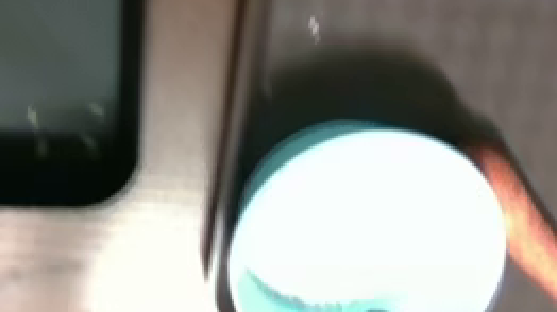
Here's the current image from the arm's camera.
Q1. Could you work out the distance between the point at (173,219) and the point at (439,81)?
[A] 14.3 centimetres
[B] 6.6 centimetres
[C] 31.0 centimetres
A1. [A]

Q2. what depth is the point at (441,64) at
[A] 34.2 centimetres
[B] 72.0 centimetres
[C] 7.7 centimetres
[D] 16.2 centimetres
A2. [A]

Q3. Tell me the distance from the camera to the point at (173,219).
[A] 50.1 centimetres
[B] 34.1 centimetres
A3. [B]

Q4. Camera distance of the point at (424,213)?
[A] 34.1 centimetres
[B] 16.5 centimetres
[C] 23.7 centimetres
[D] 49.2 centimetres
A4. [A]

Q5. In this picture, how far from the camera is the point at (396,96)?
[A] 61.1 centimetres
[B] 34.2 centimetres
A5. [B]

